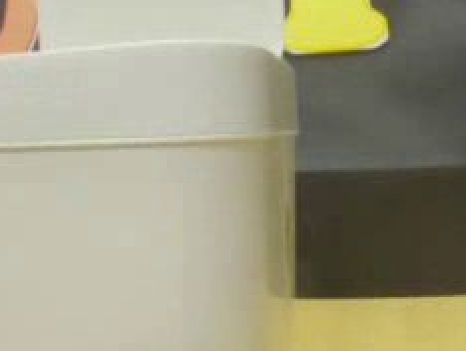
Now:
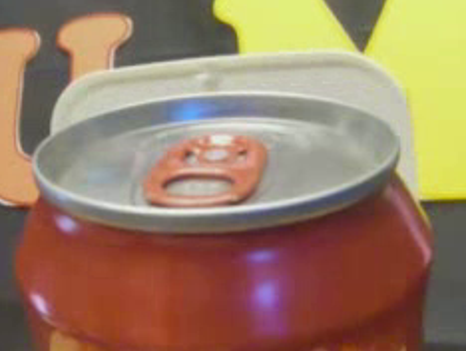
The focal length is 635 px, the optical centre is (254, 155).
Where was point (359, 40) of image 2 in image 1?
out of view
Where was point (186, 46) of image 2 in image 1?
out of view
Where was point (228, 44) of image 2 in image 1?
out of view
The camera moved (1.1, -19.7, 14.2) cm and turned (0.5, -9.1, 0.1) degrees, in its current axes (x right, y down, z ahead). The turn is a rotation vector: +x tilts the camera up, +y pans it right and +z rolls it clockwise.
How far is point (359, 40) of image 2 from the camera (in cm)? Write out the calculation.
Match in image 1: out of view, so can't triangulate
Depth ≈ 68.2 cm
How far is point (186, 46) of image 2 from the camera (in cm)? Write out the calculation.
Match in image 1: out of view, so can't triangulate
Depth ≈ 78.1 cm
